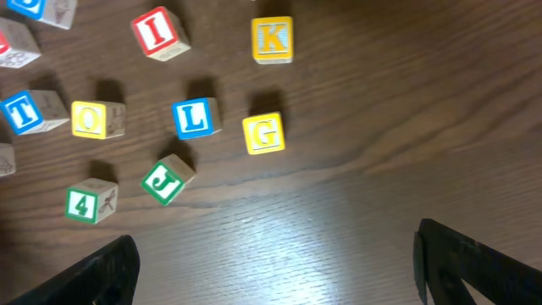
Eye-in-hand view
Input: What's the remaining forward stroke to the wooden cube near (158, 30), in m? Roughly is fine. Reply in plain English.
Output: Counting only the direction the gripper points, the wooden cube near (158, 30) is ahead of the jaw tips by 0.16 metres.
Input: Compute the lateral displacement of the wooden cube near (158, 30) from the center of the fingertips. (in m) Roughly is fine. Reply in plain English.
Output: To be in line with the wooden cube near (158, 30), the fingertips should slide 0.09 metres left.
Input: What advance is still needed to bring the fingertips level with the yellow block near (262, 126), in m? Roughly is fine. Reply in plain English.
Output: Along the tool axis, the yellow block near (262, 126) sits beyond the tool tip by 0.14 metres.
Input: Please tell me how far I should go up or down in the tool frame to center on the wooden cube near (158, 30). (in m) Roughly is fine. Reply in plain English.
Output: In the gripper's frame, the wooden cube near (158, 30)'s up/down displacement from the approach line is 0.07 metres up.
